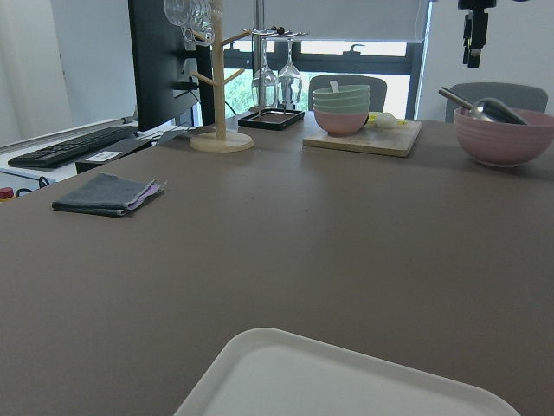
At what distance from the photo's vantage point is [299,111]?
3.902 ft

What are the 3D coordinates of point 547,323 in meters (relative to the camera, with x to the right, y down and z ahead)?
(0.254, 0.106, 0.376)

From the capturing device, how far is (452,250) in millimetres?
500

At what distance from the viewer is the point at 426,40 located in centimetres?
209.3

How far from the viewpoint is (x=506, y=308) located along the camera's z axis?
395 millimetres

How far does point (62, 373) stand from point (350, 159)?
65.1 centimetres

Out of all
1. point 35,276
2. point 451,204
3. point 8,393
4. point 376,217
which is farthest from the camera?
point 451,204

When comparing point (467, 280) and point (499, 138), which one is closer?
point (467, 280)

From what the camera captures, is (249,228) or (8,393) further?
(249,228)

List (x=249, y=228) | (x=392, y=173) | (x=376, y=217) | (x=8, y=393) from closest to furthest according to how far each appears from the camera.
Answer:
(x=8, y=393) → (x=249, y=228) → (x=376, y=217) → (x=392, y=173)

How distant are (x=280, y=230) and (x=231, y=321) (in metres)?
0.189

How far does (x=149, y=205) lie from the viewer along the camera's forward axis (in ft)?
1.971

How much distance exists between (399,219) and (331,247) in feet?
0.445

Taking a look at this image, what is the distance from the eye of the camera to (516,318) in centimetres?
38.2

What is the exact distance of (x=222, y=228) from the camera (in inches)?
21.21

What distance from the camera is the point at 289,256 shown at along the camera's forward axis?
477 millimetres

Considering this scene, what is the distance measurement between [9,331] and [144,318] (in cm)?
11.5

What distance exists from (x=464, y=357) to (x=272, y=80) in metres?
0.994

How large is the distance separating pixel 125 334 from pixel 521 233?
506 millimetres

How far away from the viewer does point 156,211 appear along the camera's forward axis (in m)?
0.583

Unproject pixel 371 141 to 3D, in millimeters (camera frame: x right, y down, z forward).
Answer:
(215, -157, 919)

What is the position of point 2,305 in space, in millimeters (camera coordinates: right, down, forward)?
(-265, 91, 386)

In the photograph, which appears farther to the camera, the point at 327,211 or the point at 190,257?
the point at 327,211
